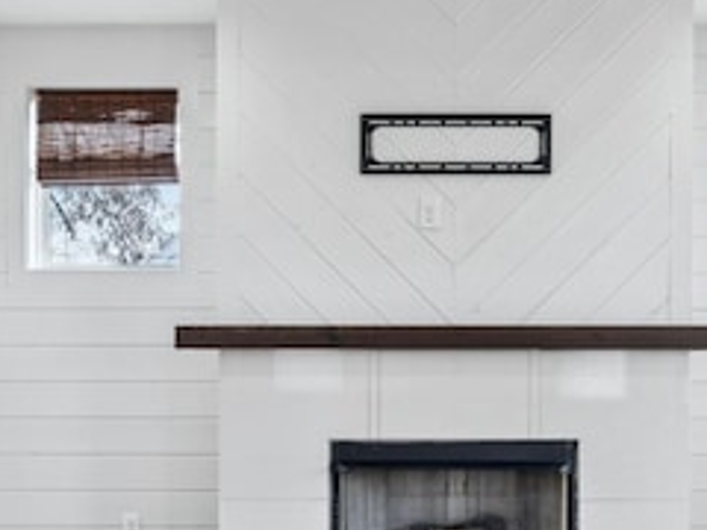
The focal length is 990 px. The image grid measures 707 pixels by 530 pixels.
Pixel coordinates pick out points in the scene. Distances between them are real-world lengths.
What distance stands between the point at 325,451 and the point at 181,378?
1027 mm

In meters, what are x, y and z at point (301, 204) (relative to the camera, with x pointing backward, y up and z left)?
(-3.62, 0.21, 0.17)

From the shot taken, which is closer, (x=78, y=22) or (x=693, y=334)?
(x=693, y=334)

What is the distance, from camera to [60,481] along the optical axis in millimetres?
4293

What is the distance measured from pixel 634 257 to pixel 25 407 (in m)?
2.63

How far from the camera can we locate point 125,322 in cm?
433

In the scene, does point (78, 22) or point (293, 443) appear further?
point (78, 22)

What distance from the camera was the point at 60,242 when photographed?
448 centimetres

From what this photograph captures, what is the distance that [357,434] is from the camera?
3.50 meters

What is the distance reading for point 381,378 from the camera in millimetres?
3503

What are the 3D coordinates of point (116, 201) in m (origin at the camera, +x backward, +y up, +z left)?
(-4.46, 0.26, 1.01)

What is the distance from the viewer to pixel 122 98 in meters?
4.47

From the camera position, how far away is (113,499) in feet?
14.0

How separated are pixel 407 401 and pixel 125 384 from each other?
56.0 inches

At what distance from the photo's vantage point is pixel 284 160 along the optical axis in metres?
3.64

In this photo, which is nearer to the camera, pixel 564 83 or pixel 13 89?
pixel 564 83

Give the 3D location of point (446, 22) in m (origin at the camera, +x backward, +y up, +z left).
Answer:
(-3.64, 0.86, -0.34)

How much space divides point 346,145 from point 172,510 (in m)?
1.76

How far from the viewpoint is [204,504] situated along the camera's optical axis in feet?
13.8

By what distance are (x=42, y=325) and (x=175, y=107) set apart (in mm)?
1087

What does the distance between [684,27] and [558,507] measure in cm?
178
